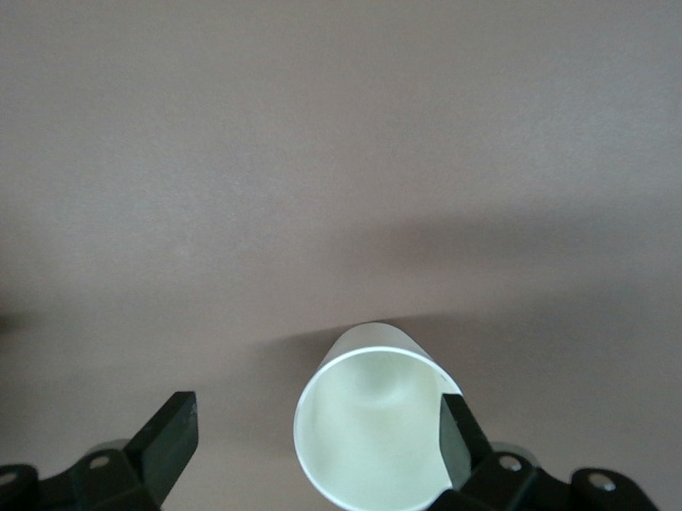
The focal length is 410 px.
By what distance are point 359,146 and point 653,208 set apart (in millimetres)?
178

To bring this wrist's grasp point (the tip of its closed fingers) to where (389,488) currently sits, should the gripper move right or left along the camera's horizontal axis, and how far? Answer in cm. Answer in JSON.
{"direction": "right", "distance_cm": 3.1}

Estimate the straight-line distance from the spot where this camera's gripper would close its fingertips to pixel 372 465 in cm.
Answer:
6.4

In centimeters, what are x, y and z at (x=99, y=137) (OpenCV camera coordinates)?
(-14.7, -7.3, 24.6)

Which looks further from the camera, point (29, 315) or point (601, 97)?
point (29, 315)

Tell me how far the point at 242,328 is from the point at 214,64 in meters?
0.158

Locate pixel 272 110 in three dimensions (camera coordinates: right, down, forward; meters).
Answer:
(-0.042, -0.088, 0.242)

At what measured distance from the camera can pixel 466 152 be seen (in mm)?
242

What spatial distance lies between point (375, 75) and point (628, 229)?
0.175 m

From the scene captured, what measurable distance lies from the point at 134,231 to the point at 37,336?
0.308 feet

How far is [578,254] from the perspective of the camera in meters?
0.246

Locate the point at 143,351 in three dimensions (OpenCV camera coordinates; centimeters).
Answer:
(-12.7, 5.8, 25.8)

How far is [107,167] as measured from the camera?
0.811 feet

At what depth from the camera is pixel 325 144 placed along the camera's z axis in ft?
0.797

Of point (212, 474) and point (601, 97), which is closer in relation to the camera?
point (601, 97)

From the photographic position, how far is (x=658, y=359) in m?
0.251

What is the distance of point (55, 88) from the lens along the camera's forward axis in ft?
0.798

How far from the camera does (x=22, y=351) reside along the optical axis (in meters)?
0.260

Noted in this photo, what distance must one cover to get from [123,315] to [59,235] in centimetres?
6.2

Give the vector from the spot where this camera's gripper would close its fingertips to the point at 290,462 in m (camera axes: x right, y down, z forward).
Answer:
(-0.024, 0.068, 0.099)

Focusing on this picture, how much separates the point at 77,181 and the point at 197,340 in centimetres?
12.1

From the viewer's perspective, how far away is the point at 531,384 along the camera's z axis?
0.835 ft

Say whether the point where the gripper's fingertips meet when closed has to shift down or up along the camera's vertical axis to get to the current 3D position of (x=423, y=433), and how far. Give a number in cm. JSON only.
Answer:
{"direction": "down", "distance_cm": 3.0}

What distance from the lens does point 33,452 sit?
0.267m
